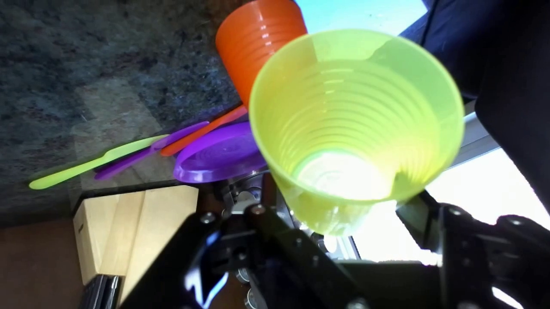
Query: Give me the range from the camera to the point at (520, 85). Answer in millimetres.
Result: 305mm.
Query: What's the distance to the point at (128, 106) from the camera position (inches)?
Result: 11.8in.
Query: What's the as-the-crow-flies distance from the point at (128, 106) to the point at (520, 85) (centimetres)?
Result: 37.6cm.
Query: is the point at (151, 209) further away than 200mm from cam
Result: Yes.
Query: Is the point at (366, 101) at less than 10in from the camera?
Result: Yes.
